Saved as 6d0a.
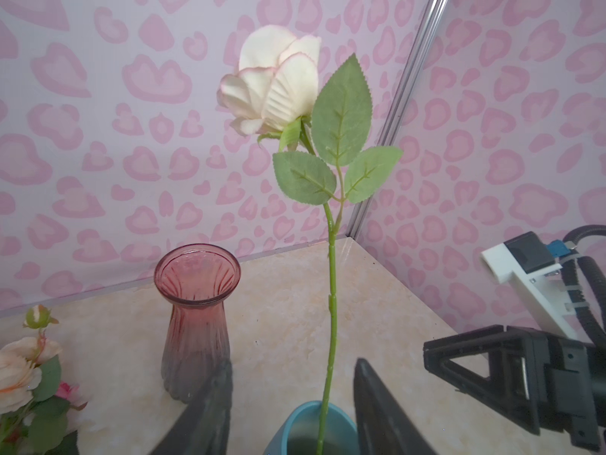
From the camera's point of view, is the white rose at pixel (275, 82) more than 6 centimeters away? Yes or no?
yes

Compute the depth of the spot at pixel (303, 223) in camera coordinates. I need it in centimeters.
around 77.7 centimeters

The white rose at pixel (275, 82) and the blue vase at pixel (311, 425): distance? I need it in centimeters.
around 25.1 centimeters

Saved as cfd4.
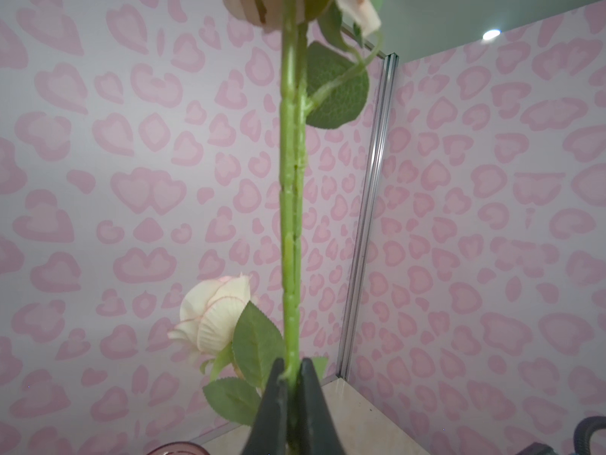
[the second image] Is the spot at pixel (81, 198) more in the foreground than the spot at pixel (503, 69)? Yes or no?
yes

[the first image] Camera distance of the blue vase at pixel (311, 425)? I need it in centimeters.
around 22.3 centimeters

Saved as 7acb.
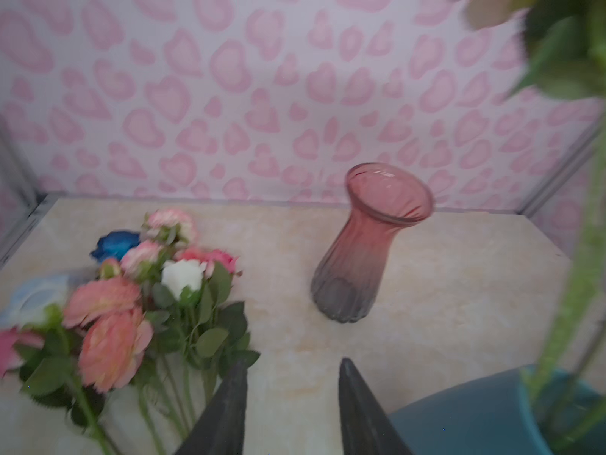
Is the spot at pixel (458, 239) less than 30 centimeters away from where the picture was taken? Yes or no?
no

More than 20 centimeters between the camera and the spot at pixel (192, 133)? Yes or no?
yes

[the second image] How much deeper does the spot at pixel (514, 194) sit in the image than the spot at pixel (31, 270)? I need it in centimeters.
around 20.8 centimeters

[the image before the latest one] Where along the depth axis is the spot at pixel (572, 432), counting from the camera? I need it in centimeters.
around 49.7 centimeters

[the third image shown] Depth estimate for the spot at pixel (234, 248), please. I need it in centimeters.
around 47.2 centimeters

